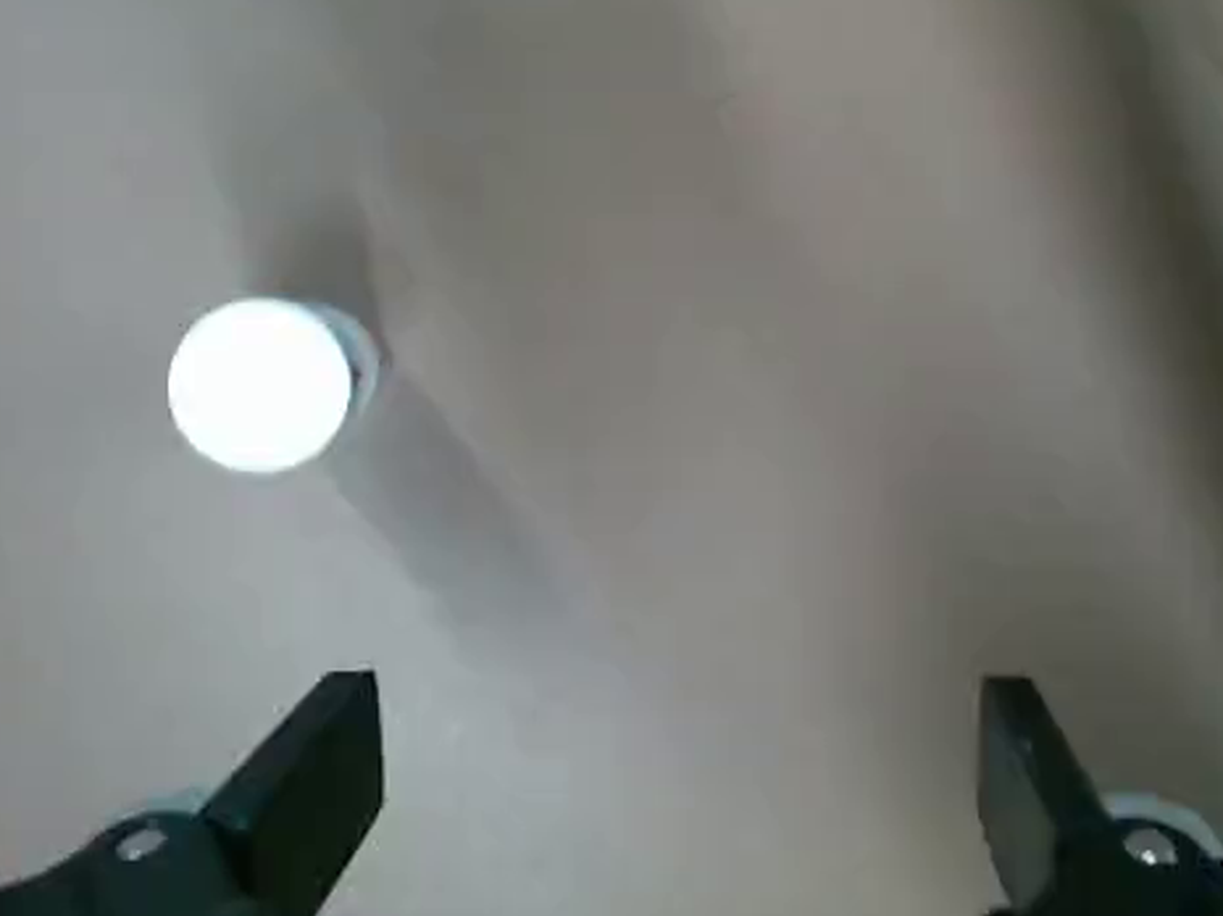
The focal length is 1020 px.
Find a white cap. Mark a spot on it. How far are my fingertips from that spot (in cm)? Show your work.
Where the fingertips would meet: pixel (687, 690), depth ≈ 15.6 cm
White cap: pixel (259, 372), depth ≈ 34.9 cm
Forward = object depth - fingertip depth = 34.9 - 15.6 = 19.3 cm
Right of the fingertips ≈ -15.7 cm
Down from the fingertips ≈ -4.6 cm
Distance = √(forward² + right² + down²) = √(19.3² + (-15.7)² + (-4.6)²) = 25.3 cm
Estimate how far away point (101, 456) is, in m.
0.496
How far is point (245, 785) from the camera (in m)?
0.109
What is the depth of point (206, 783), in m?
0.516
